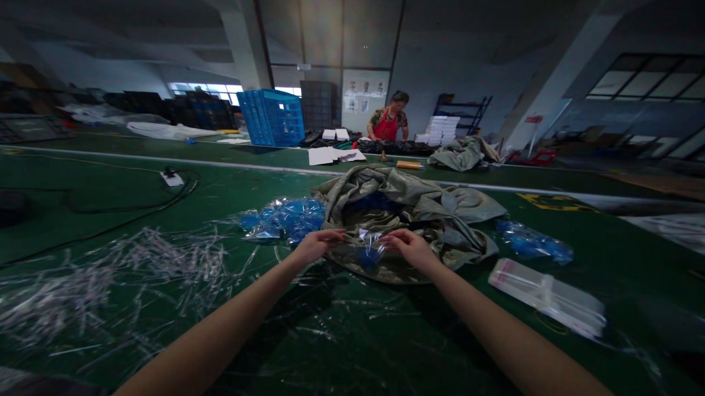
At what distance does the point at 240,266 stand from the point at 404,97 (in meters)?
2.435

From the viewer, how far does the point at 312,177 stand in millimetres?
1030

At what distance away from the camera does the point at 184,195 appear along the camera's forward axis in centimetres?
73.4

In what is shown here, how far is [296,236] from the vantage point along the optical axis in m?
0.499

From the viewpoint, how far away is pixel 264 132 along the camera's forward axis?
5.159 ft

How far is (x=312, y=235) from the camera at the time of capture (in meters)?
0.392

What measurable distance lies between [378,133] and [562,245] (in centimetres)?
222.2

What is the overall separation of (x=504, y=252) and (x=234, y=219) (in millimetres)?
852

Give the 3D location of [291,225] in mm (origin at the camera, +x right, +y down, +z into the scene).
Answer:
(-183, 108, 529)

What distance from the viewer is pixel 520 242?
20.59 inches

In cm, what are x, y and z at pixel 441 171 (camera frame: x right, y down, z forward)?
(66.5, -25.7, 131.8)

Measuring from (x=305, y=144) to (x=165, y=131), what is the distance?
4.280 feet

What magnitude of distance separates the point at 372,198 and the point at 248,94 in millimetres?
1556

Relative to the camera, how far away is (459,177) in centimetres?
138.1

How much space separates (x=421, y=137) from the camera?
2071 mm

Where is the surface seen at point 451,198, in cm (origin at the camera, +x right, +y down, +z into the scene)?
(33.8, 0.2, 59.8)

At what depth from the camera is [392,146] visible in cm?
173.8

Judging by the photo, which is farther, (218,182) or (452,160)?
(452,160)

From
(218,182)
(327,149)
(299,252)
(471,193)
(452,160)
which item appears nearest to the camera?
(299,252)

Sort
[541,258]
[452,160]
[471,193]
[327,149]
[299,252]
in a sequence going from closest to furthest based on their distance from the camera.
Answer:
1. [299,252]
2. [541,258]
3. [471,193]
4. [452,160]
5. [327,149]

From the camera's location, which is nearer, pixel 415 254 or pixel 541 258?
pixel 415 254

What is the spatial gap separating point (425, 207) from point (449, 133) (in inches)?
76.92
